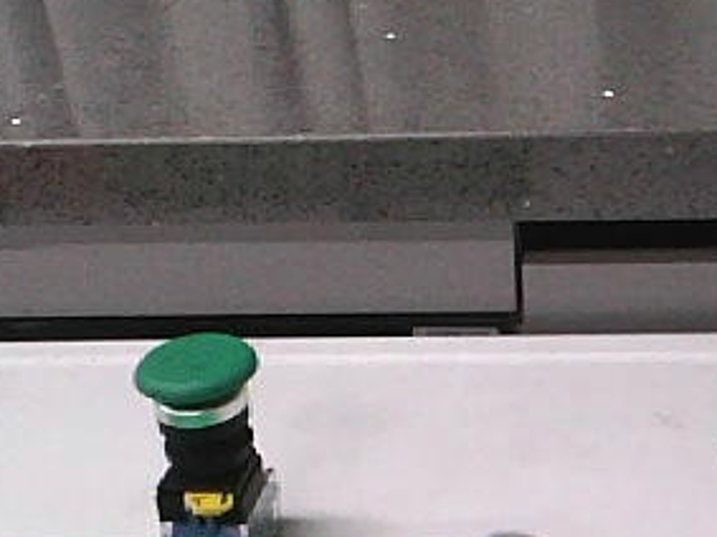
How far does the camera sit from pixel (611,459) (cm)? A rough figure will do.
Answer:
46 centimeters
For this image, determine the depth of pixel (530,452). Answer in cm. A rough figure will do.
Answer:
47 centimeters
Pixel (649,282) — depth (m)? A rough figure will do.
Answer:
0.54 meters
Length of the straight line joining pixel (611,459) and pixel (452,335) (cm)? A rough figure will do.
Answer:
12 centimeters
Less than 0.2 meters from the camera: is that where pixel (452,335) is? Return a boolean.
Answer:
false
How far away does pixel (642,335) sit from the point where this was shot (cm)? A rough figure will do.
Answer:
54 centimeters
